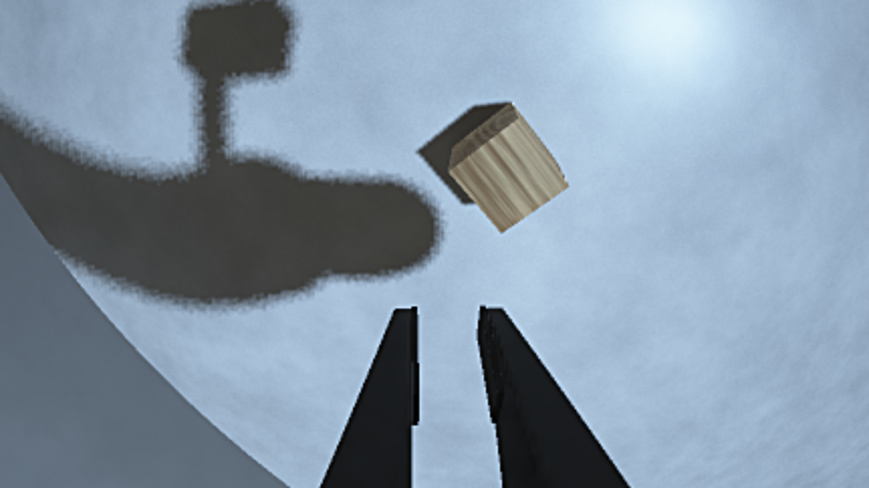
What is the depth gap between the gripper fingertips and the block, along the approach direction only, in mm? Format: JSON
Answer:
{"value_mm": 54}
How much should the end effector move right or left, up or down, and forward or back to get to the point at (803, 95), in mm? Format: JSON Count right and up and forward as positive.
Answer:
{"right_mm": 174, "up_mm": 66, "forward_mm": 65}
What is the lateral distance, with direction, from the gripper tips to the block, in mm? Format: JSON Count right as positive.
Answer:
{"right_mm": 24}
